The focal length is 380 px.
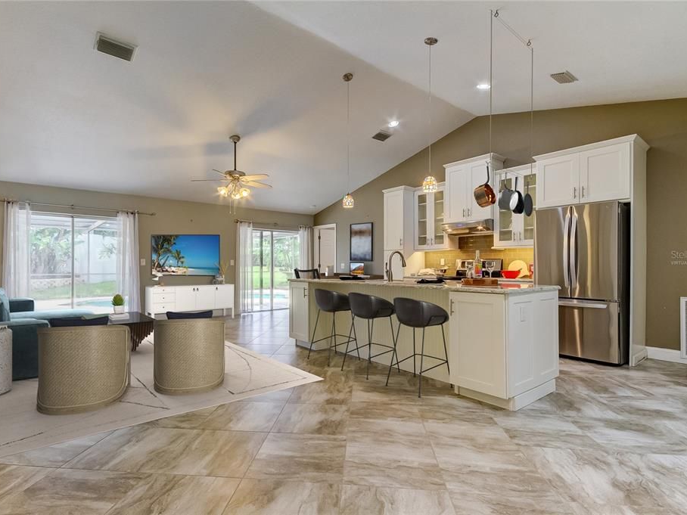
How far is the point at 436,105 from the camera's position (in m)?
5.87

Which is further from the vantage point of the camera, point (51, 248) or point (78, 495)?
point (51, 248)

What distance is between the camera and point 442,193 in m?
6.77

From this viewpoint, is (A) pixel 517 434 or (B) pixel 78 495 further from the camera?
(A) pixel 517 434

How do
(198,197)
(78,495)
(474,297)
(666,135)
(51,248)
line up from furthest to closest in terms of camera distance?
(198,197), (51,248), (666,135), (474,297), (78,495)

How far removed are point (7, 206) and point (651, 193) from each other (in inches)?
360

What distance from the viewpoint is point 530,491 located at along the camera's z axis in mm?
2010

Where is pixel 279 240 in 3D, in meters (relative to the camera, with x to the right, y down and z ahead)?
(-1.60, -0.42, 9.40)

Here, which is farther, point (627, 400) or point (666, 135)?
point (666, 135)

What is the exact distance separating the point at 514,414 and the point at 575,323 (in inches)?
92.5

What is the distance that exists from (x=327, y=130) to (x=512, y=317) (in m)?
4.14

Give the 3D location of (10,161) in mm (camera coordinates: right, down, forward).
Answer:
(-4805, -1388, 5288)

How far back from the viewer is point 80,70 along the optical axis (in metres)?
3.76

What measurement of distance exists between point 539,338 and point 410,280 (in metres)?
1.51

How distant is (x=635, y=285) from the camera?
458 centimetres

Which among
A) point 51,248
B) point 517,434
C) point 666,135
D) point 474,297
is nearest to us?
point 517,434

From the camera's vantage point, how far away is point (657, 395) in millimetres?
3489

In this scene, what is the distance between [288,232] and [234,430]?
7157 mm

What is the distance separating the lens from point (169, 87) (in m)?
4.26

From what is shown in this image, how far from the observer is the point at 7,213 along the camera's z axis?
581 centimetres

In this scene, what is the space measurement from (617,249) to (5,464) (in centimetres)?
573

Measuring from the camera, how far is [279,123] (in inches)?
216

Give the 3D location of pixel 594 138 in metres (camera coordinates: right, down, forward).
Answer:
(3.31, -1.57, 5.18)
